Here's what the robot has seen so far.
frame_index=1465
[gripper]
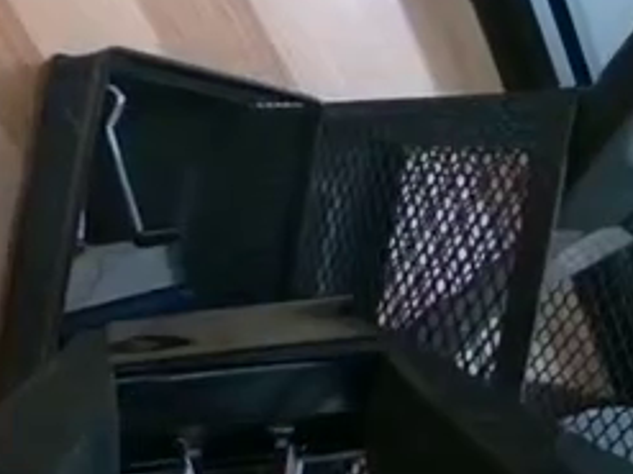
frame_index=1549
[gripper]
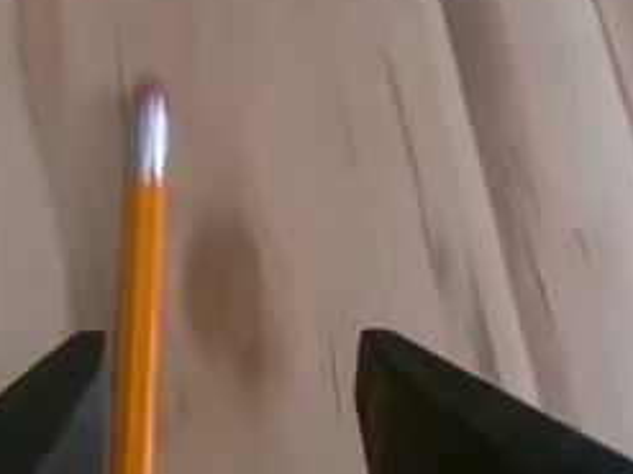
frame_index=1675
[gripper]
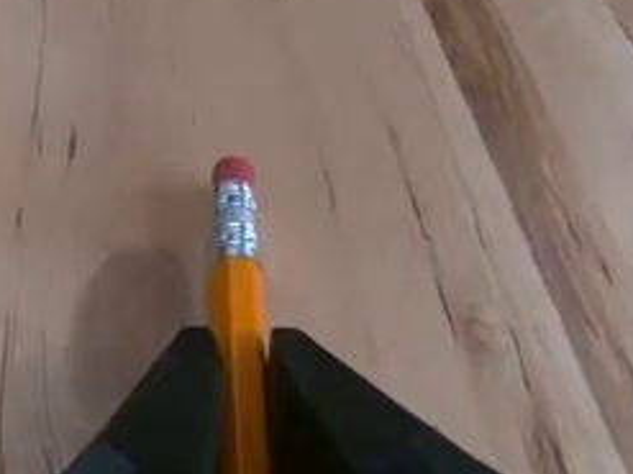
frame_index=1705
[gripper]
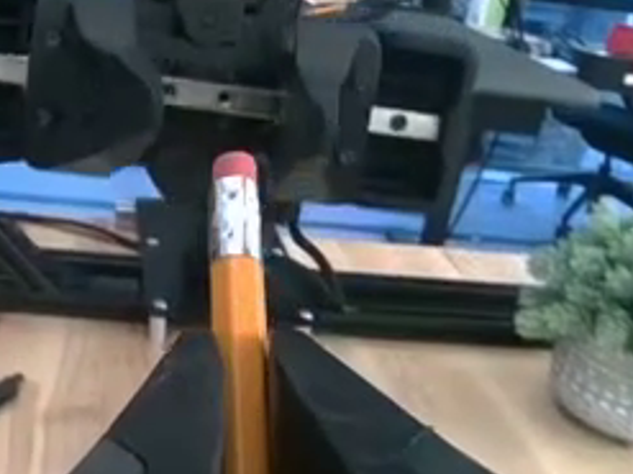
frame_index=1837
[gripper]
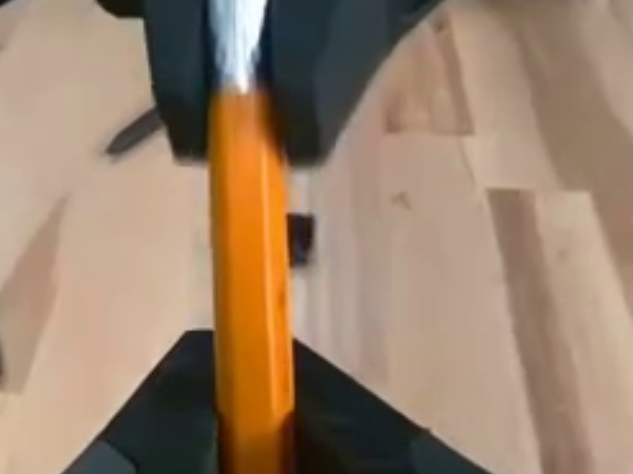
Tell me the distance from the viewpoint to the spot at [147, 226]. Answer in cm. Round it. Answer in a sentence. The camera is 36 cm from the spot at [147, 226].
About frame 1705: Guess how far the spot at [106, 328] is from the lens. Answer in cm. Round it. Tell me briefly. 57 cm or so.
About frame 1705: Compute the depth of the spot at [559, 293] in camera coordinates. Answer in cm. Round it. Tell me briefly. 57 cm or so.
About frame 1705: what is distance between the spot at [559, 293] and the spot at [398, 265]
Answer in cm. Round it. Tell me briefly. About 19 cm.
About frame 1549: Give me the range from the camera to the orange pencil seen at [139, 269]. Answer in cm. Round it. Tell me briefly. Looks like 15 cm.
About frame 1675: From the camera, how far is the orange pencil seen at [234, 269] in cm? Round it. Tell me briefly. Roughly 11 cm from the viewpoint.
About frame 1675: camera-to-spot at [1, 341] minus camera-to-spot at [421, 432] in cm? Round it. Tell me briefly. Approximately 3 cm.
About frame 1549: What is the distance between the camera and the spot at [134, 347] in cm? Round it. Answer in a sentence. Its depth is about 15 cm.
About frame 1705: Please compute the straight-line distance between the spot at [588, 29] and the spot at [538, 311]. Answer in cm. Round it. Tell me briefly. Just about 360 cm.
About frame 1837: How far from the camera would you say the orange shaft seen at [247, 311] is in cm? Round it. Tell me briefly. Maybe 9 cm.
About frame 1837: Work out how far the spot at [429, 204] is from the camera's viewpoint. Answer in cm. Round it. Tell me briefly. Looks like 38 cm.
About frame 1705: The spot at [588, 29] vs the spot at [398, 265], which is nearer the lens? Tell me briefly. The spot at [398, 265], I think.
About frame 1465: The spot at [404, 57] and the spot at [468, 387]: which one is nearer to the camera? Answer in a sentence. The spot at [468, 387] sits closer.
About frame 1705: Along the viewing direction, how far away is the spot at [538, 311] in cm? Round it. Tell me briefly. About 58 cm from the camera.
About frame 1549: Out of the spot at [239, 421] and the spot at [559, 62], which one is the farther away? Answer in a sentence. That's the spot at [559, 62].
